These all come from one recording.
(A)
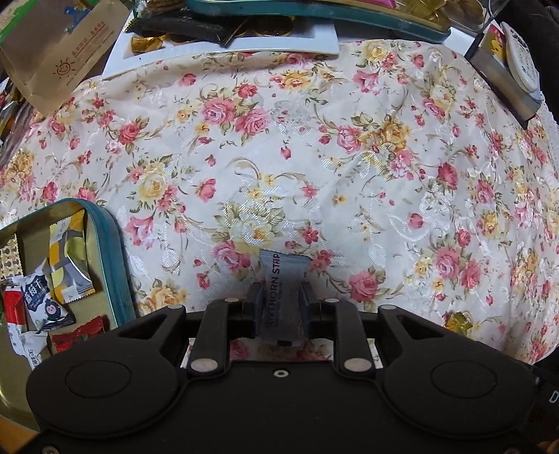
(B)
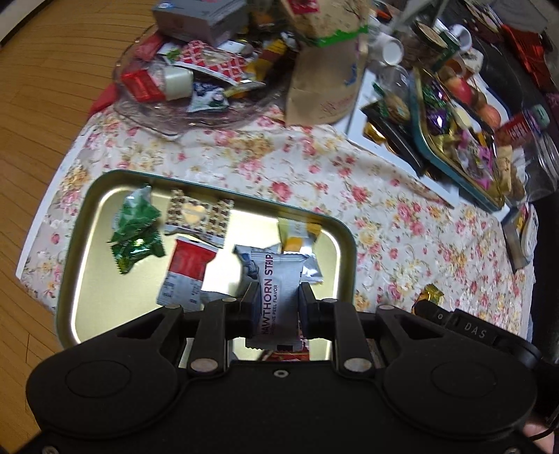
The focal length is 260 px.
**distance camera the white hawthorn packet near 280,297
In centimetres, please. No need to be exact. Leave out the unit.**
14

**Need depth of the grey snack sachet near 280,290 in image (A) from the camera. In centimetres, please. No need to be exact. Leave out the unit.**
16

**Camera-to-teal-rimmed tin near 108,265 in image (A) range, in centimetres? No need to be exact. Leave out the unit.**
15

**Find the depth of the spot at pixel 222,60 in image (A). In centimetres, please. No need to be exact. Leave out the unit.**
18

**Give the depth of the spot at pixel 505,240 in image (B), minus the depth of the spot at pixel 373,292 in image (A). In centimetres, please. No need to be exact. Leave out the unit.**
24

